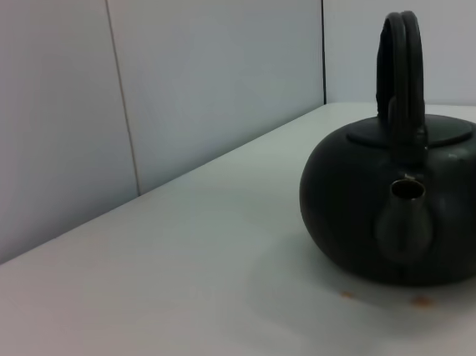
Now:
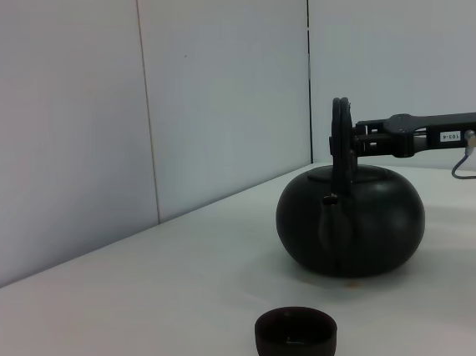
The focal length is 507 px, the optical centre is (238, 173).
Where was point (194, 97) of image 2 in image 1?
[177, 25]
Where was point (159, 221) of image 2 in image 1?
[139, 191]
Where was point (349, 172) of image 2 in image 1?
[421, 134]
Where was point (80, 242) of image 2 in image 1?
[29, 229]
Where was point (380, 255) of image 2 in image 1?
[468, 259]
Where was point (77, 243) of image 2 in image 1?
[24, 231]
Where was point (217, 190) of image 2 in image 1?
[212, 145]
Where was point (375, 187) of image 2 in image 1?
[460, 153]
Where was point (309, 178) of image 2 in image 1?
[350, 138]
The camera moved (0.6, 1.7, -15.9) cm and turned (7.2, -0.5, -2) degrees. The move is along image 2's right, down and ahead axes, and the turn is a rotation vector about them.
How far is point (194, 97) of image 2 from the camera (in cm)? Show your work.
In image 1: (177, 25)
Lens distortion: small
Corrected for the turn = (177, 25) rotated by (-7.2, 0.5, 2) degrees = (187, 90)
Shift in x = 187 − 194 = -7 px, too small to triangulate
Estimated depth ≈ 70.6 cm
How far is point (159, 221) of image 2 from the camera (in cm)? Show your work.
In image 1: (139, 191)
Lens distortion: small
Corrected for the turn = (139, 191) rotated by (-7.2, 0.5, 2) degrees = (141, 252)
Shift in y = 252 − 221 = 31 px
Pixels from centre = 252 − 173 = 79 px
Depth = (focal length × move down − pixels from centre × move ahead) ÷ shift = (507 × 1.7 − 79 × (-15.9)) ÷ 31 = (861.9 − (-1256.1)) ÷ 31 = 2118 ÷ 31 = 68.3 cm
